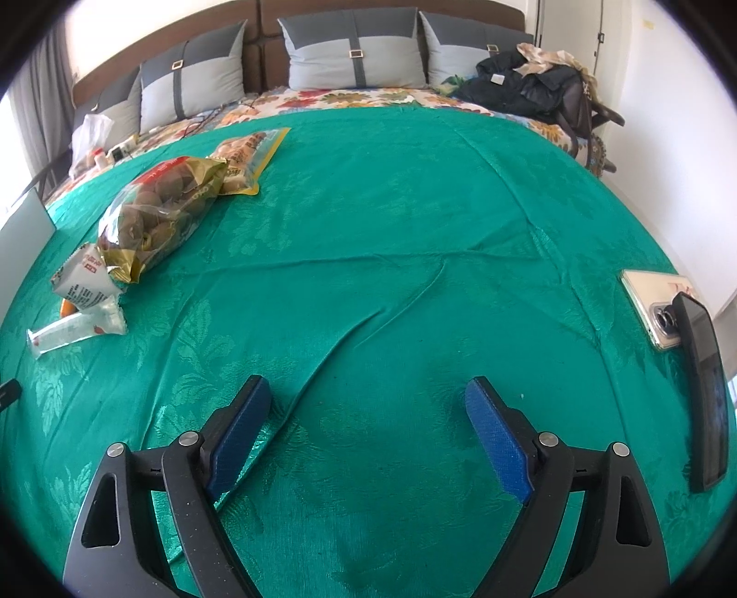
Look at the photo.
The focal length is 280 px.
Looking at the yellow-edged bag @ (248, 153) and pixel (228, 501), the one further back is the yellow-edged bag @ (248, 153).
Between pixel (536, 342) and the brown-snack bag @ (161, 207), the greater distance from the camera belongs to the brown-snack bag @ (161, 207).
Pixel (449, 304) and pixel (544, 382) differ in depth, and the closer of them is pixel (544, 382).
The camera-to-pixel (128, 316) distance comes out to 14.3 cm.
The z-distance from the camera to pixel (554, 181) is 24.8 cm.
